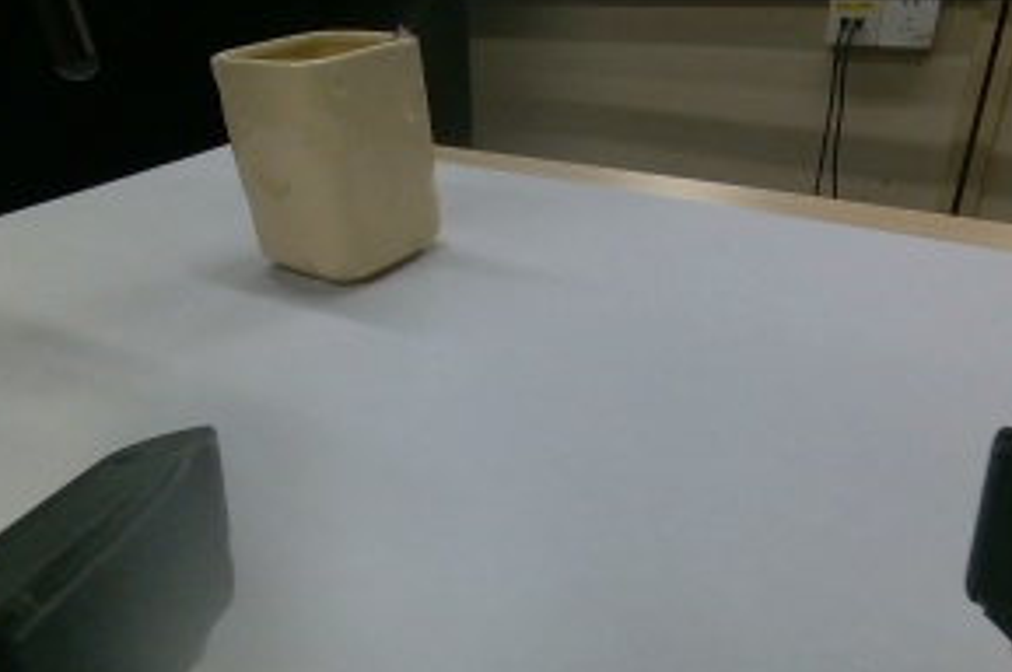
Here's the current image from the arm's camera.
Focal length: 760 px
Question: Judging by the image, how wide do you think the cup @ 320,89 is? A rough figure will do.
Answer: My estimate is 9 cm.

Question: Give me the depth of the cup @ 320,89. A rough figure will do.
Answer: The cup @ 320,89 sits about 34 cm away.

